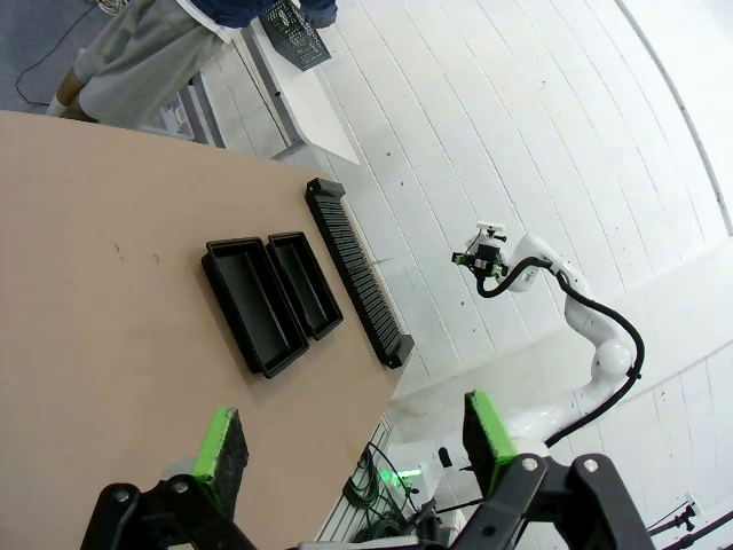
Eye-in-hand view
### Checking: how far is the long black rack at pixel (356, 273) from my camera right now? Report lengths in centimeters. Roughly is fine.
It's about 99cm away.

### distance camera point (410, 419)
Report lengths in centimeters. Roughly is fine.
It's about 221cm away.

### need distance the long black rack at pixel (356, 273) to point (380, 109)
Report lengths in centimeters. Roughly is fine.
The distance is about 141cm.

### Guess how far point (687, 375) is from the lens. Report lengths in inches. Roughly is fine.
Depth: 69in.

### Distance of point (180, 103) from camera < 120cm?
No.

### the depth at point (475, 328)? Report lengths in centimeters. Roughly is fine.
I'd estimate 207cm.

